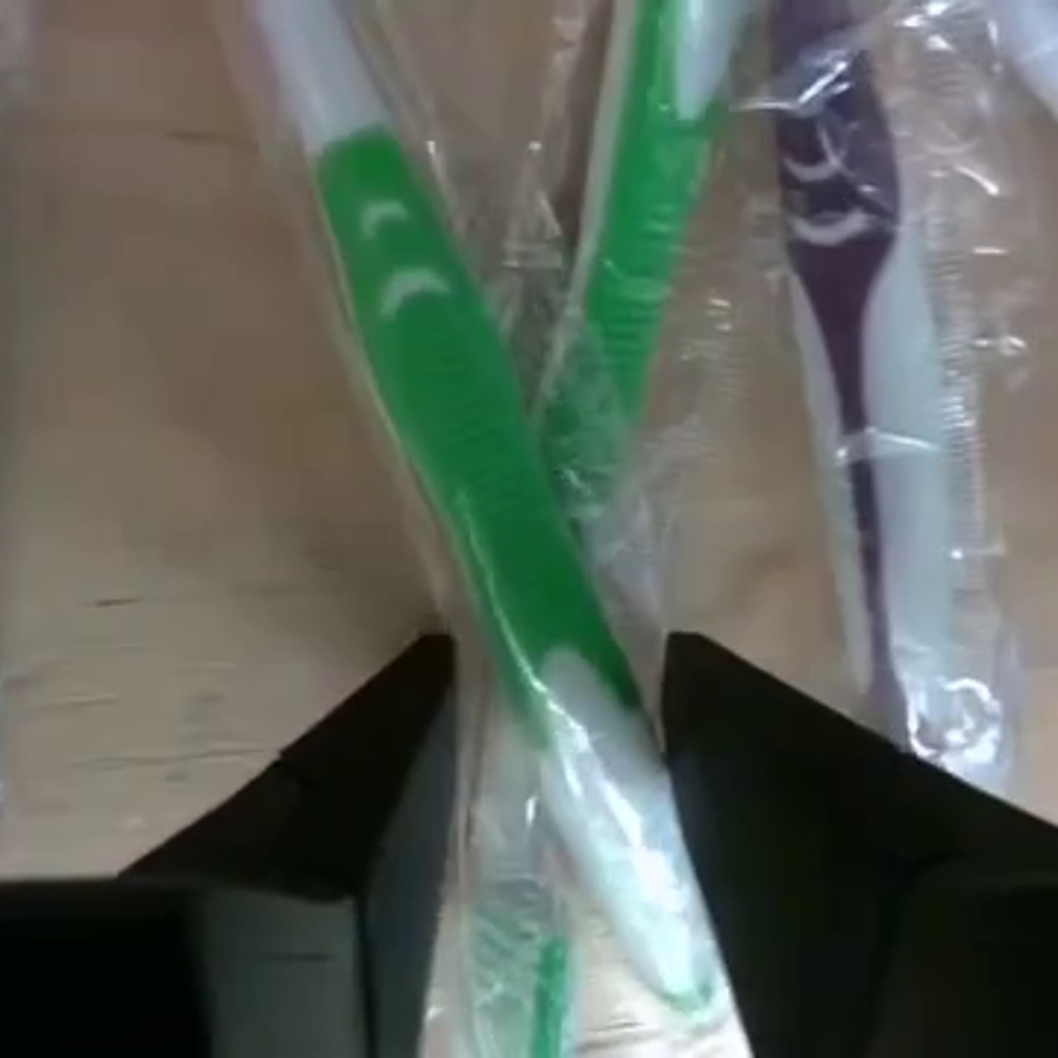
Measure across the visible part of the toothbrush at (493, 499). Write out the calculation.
True span ≈ 1.1 cm
Endpoints: (441, 520), (547, 479)
Apparent span = √((547 − 441)² + (520 − 479)²) = 114 px
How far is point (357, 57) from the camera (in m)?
0.08
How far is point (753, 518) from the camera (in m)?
0.10
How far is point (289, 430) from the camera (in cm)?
8.9
